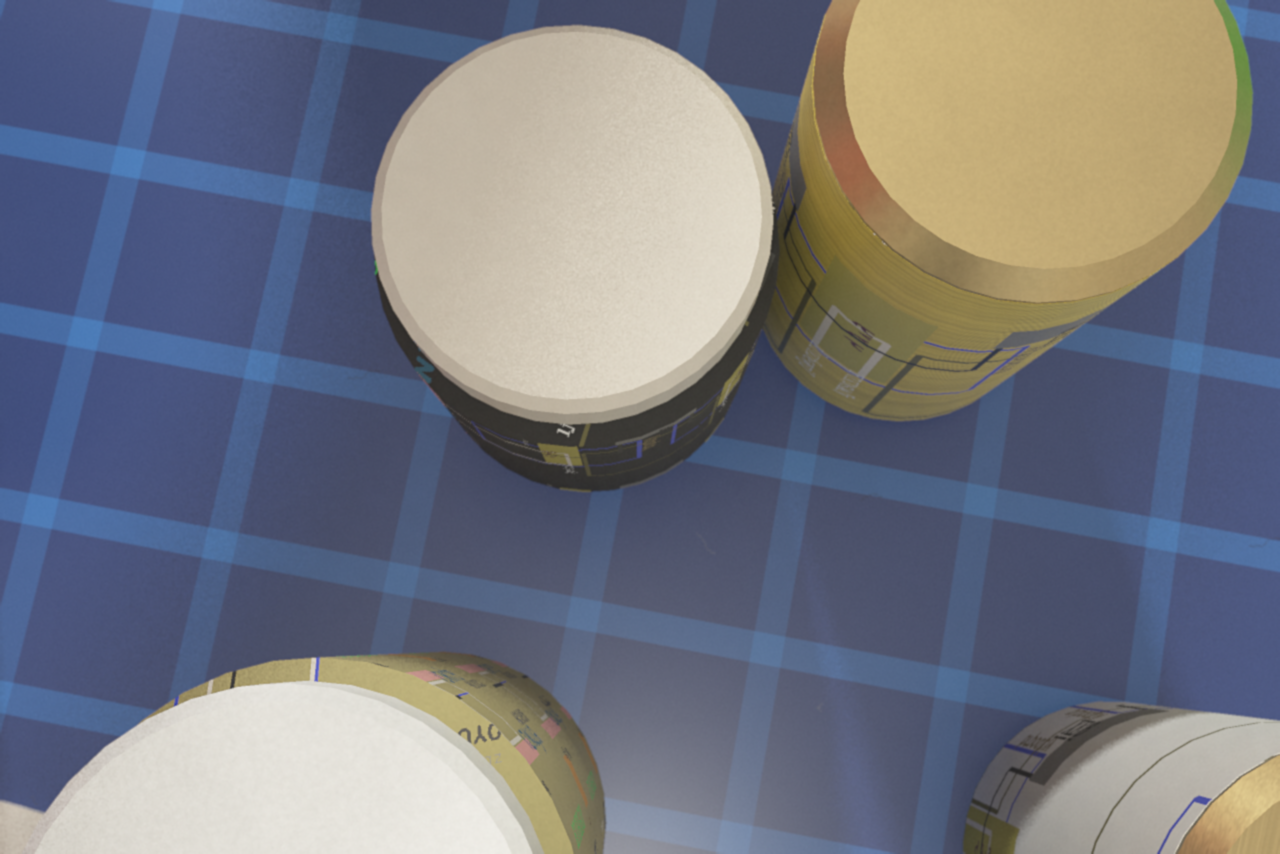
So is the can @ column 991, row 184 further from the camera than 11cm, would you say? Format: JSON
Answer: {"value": true}
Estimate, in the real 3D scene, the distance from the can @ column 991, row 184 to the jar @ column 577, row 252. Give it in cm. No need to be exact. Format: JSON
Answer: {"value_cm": 7}
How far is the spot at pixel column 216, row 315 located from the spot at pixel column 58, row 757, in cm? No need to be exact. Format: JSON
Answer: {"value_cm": 10}
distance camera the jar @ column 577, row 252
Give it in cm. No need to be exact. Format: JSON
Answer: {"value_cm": 23}
